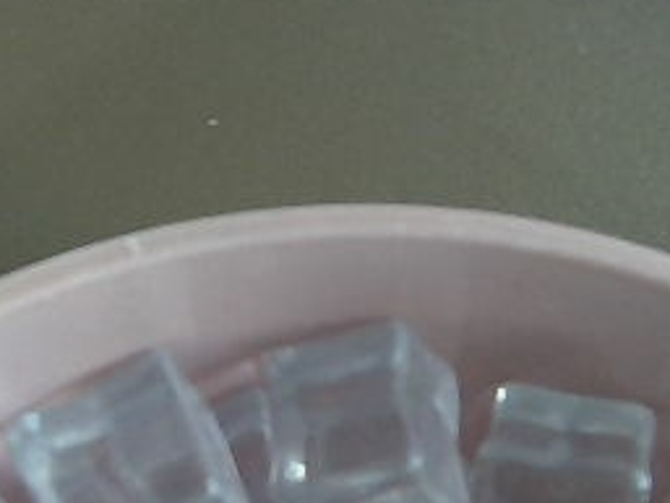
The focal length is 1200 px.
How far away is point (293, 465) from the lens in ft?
0.511

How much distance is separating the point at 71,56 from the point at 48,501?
11.0 centimetres

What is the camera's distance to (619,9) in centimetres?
25.1

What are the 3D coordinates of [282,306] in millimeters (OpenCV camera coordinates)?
(-6, 7, 147)

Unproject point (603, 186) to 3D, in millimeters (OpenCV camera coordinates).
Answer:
(53, -13, 242)

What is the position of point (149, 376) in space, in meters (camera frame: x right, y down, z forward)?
(-0.024, 0.016, 0.153)

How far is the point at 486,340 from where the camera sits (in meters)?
0.155

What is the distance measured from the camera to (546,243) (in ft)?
0.436

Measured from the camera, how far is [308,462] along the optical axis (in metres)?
0.155

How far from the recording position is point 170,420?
0.504 ft

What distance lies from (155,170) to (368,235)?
10.9cm

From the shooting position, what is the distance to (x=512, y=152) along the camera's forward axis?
0.792 ft

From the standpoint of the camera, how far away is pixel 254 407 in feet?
0.518

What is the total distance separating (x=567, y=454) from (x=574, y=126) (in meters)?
0.102

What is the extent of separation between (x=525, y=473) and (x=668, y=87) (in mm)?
117

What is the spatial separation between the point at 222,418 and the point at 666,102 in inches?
5.19

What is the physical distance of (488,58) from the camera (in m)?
0.246

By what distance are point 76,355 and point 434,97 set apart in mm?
118
